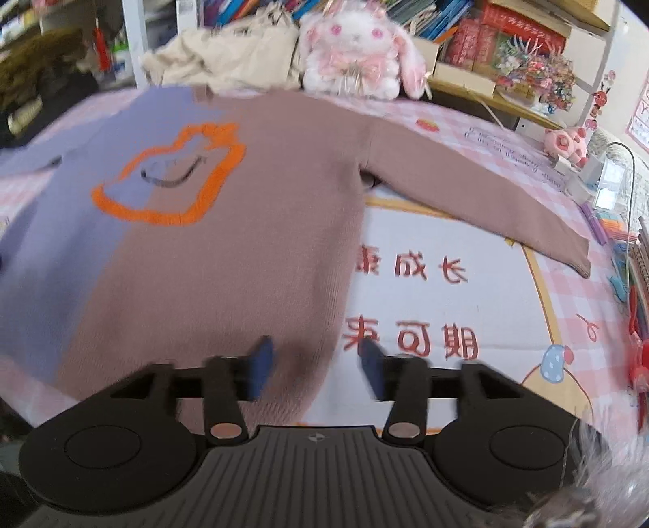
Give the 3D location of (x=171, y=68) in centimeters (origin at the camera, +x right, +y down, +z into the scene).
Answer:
(-26.3, -37.5, 42.3)

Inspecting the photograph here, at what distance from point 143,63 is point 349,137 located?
1.441 ft

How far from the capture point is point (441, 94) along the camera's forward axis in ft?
1.510

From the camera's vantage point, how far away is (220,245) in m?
0.219

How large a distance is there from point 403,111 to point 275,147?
0.248 meters

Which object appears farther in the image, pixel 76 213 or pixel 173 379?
pixel 76 213

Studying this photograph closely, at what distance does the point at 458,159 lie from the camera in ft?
1.056

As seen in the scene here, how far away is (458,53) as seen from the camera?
1.361ft

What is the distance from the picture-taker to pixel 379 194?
278 millimetres

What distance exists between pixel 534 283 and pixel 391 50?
1.252 ft

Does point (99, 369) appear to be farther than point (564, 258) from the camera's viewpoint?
No

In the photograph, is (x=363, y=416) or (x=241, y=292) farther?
(x=241, y=292)

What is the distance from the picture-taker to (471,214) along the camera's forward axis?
265mm

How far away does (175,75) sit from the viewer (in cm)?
41.8

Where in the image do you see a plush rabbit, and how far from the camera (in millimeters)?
(357, 53), 365 millimeters

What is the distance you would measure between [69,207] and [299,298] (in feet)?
0.877

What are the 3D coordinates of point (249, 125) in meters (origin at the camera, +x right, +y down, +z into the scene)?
(-0.077, -0.175, 0.331)

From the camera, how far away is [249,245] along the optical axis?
22.0 cm
